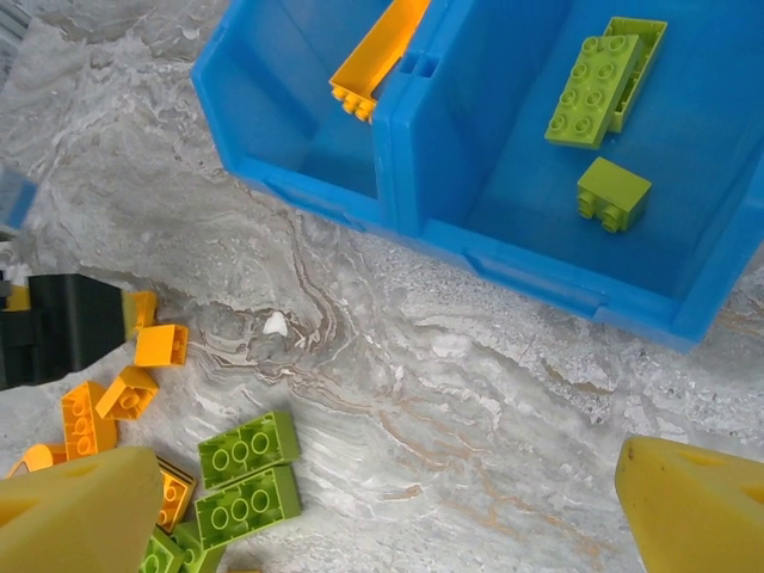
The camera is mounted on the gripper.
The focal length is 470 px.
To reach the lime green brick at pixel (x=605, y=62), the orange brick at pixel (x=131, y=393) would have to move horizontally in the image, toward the right.
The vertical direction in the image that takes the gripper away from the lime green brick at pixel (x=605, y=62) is down.
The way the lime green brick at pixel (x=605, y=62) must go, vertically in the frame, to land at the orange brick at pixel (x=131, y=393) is down.
